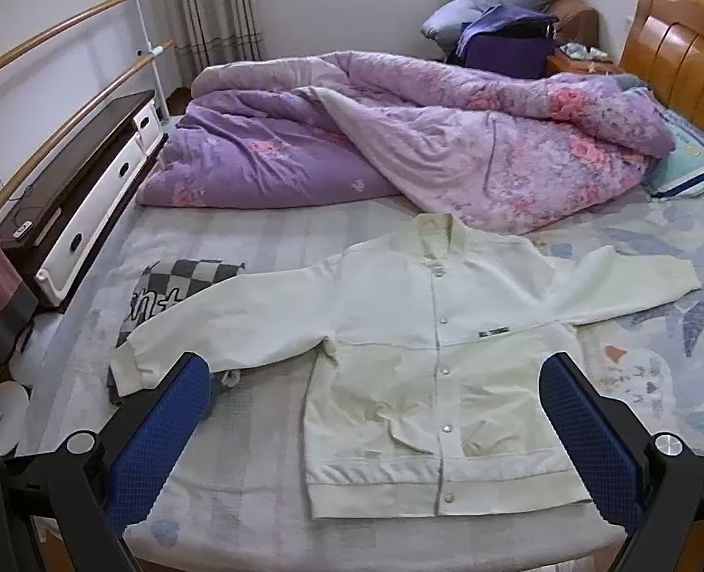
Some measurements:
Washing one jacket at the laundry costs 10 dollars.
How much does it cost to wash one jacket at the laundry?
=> 10 dollars
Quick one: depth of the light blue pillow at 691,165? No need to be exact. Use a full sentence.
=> In this image, the depth of the light blue pillow at 691,165 is roughly 979 millimetres.
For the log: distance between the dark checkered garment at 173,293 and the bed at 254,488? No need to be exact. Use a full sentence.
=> The dark checkered garment at 173,293 and the bed at 254,488 sit about 430 millimetres from each other.
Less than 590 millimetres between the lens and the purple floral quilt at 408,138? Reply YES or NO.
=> NO.
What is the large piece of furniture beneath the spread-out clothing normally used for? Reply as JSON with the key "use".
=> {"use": "sleeping"}
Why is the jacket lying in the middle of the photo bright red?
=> It isn't red; it's pale cream or white
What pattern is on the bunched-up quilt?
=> Flowers
